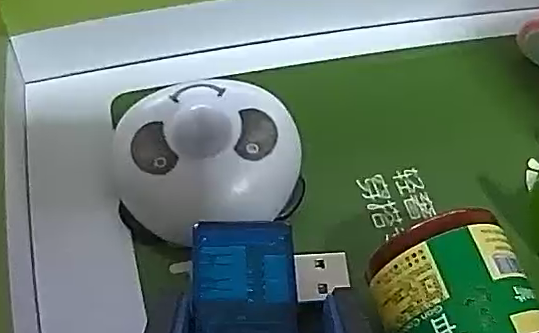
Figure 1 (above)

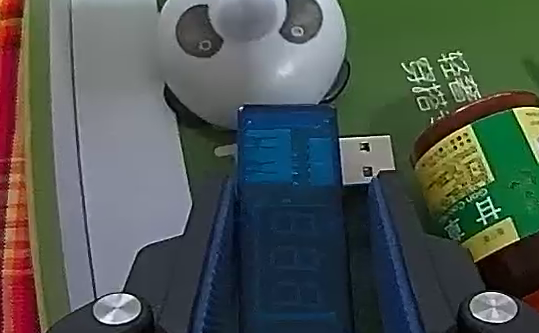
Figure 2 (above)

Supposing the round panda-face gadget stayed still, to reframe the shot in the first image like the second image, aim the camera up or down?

down

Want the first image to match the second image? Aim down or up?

down

